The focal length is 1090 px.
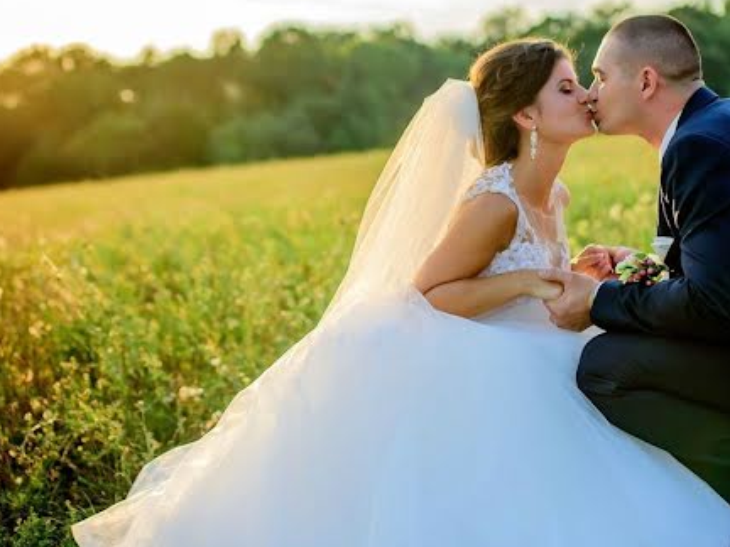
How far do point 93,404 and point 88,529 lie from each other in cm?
149

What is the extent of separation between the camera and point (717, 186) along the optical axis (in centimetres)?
434

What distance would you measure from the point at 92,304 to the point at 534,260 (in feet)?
12.5

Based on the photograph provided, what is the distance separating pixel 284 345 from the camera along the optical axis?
7.71 m

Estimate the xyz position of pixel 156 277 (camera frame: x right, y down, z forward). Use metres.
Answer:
(-1.84, 0.04, 9.51)

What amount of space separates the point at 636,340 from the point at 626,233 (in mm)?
6192

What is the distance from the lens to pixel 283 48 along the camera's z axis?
6011 cm

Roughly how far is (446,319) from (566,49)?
4.65ft

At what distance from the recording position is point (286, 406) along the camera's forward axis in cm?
475

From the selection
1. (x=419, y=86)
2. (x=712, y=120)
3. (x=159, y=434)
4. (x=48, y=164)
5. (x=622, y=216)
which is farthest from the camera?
(x=419, y=86)

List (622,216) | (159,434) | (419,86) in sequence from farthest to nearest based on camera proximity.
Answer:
(419,86), (622,216), (159,434)

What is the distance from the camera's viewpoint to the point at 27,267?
385 inches

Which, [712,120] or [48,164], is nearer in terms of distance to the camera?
[712,120]

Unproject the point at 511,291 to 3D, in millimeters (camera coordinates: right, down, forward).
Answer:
(654, 77, 4932)

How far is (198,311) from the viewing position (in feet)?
26.5

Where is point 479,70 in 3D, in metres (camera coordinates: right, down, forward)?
(0.54, -0.97, 5.17)

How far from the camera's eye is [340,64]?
2332 inches

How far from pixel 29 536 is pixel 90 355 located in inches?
83.8

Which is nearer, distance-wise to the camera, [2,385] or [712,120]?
[712,120]

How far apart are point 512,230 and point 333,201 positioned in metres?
11.4

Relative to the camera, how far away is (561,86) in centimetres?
500

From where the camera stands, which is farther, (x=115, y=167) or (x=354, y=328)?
(x=115, y=167)

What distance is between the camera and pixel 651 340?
15.3ft
